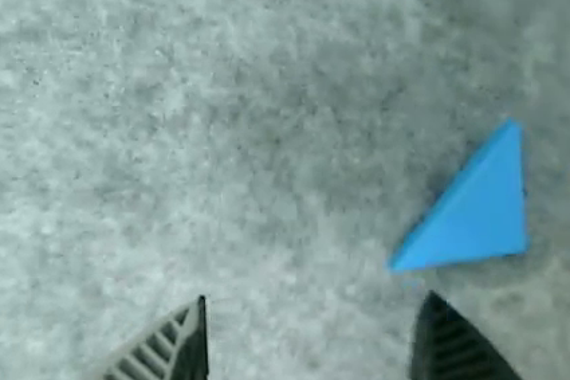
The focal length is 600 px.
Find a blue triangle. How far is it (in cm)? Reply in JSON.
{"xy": [476, 222], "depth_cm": 15.5}
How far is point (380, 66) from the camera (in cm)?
15.2
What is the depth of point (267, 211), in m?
0.160
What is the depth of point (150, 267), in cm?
16.4
